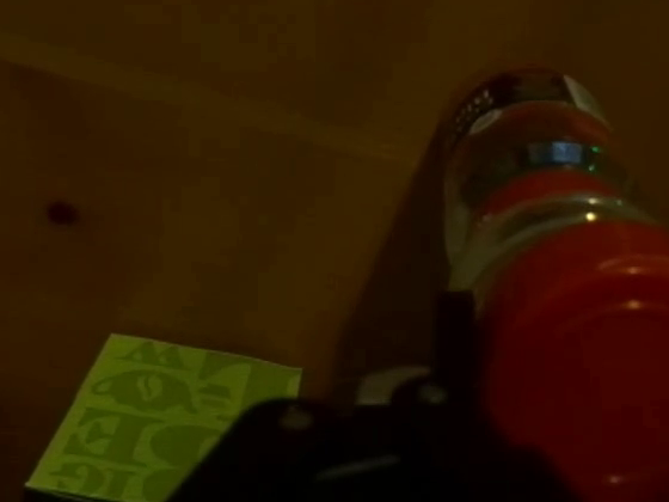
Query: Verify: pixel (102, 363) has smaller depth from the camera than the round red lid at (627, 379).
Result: No
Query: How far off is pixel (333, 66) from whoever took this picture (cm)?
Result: 27.4 centimetres
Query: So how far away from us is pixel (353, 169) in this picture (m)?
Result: 0.289 metres
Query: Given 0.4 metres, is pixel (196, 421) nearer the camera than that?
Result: Yes
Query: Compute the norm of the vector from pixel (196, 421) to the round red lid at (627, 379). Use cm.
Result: 16.4 centimetres
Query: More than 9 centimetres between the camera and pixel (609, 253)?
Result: Yes
